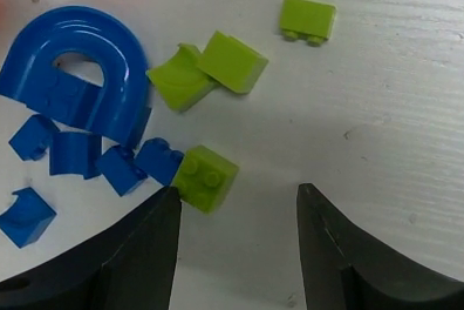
camera range to the lime green brick at pixel <183, 85> (centimeters) ... 14.9
the lime green lego at pixel <206, 175> span across (centimeters) ... 1.8
the blue brick at pixel <156, 160> span across (centimeters) ... 1.5
the blue brick at pixel <156, 160> camera distance (centimeters) ... 15.9
distance from the blue brick at pixel <156, 160> to the lime green lego at pixel <206, 175> (centimeters) ... 2.0
